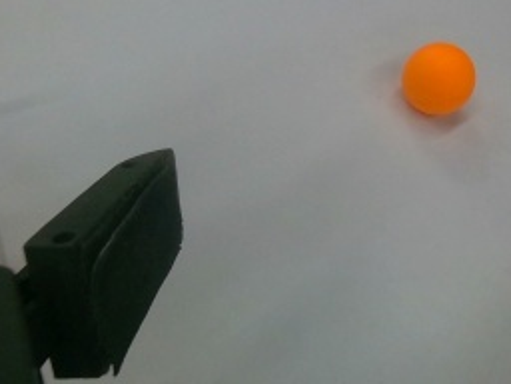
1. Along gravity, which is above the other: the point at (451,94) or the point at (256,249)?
The point at (451,94)
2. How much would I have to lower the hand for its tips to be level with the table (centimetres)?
About 8.7 cm
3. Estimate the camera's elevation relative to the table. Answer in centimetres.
About 17.9 cm
